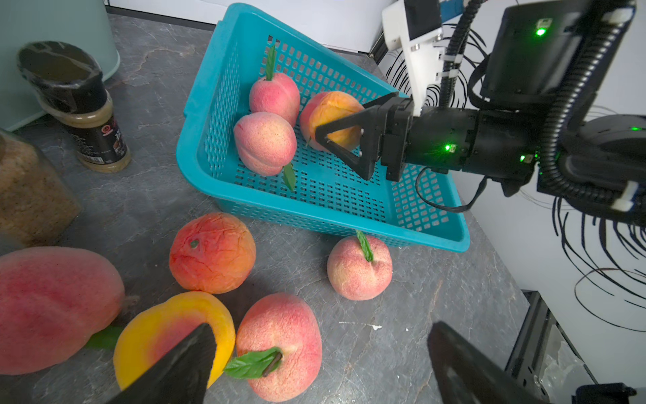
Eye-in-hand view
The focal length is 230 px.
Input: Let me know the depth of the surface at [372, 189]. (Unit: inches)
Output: 16.3
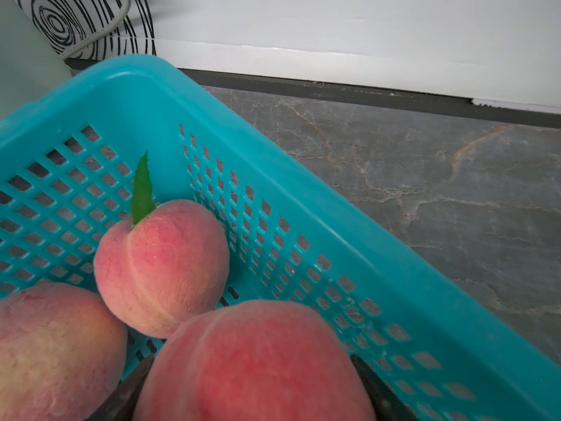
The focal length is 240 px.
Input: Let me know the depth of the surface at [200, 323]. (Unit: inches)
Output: 3.0
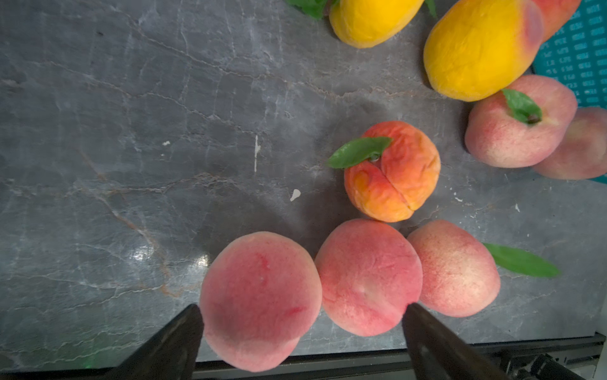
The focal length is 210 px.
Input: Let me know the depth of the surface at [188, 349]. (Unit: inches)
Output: 3.3
